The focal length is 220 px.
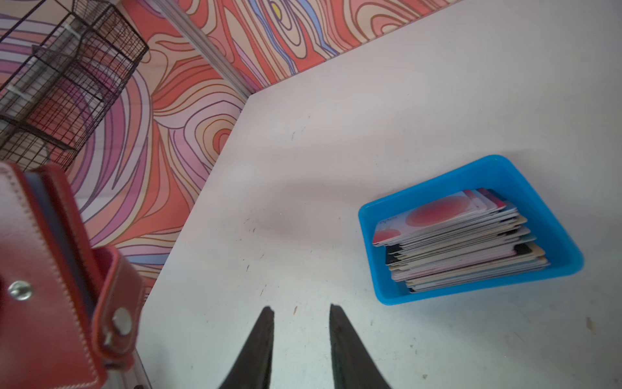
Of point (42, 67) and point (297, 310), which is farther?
point (42, 67)

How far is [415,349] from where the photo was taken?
19.1cm

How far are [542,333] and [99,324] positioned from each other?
27.0cm

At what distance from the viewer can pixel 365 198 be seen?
0.290 m

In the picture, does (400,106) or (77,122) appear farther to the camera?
(77,122)

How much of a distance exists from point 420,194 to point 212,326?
361 millimetres

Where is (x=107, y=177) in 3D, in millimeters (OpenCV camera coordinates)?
(-458, -37, 525)

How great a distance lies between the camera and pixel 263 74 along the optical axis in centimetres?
68.8

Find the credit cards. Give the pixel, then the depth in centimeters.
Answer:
(461, 236), 17.4 centimeters

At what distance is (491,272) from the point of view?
15.5cm

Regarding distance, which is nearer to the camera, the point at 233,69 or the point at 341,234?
the point at 341,234

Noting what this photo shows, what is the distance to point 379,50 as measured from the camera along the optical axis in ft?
1.370

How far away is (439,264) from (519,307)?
62 millimetres

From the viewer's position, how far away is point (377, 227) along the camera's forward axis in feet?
0.766

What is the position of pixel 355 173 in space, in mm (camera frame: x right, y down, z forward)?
(84, -27, 319)

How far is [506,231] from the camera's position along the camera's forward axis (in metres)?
0.161

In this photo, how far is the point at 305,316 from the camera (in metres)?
0.266

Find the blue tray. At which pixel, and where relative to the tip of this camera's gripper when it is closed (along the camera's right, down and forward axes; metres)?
(534, 212), offset (0.171, -0.038, 0.062)

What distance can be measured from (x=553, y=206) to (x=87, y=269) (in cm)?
32.0
